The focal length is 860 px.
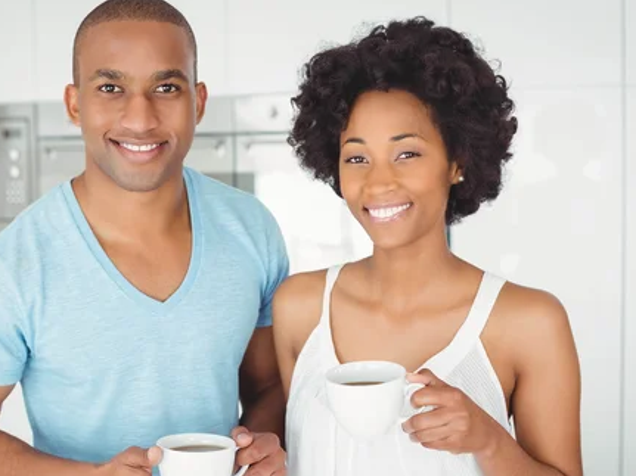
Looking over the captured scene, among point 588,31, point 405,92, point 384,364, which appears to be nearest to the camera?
point 384,364

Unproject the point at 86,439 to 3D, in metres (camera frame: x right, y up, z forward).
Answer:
(-0.33, -0.28, 1.19)

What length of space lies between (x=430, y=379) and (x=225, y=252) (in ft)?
1.45

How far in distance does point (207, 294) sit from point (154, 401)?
17cm

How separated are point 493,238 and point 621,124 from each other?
45 cm

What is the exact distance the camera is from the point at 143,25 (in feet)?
3.92

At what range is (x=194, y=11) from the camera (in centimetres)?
256

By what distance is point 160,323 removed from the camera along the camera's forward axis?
119cm

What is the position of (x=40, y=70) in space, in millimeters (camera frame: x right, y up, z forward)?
(-871, 528, 2680)

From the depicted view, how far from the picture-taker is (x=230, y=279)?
1273 mm

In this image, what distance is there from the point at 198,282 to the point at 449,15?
1472mm

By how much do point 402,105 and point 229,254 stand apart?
1.12ft

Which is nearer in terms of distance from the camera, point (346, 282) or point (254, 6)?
point (346, 282)

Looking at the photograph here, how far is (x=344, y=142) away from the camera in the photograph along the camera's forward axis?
120cm

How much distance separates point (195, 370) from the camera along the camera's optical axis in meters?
1.21

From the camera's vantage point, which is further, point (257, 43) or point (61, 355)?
point (257, 43)

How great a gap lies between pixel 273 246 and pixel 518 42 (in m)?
1.31

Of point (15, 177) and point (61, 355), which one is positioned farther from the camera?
point (15, 177)

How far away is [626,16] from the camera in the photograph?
7.70 ft

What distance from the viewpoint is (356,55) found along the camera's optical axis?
122 centimetres

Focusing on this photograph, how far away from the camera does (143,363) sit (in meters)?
1.17

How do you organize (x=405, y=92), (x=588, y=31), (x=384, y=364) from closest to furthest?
(x=384, y=364), (x=405, y=92), (x=588, y=31)

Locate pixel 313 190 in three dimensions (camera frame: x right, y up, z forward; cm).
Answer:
(-1, 14, 253)
